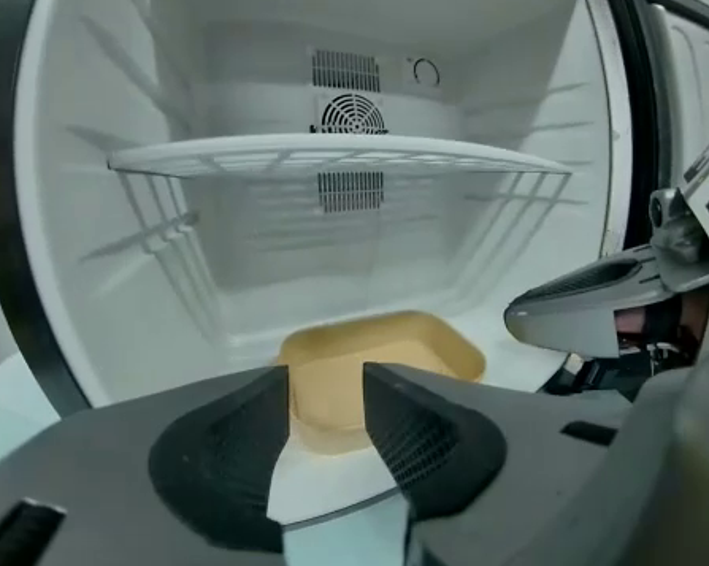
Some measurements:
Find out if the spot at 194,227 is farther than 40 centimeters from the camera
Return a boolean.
False
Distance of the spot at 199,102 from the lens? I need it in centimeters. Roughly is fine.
16 centimeters.
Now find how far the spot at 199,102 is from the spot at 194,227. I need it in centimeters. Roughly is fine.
13 centimeters.
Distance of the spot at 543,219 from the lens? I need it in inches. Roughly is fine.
9 inches.
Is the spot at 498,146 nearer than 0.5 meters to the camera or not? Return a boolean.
True
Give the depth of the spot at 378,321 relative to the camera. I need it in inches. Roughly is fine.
10 inches.
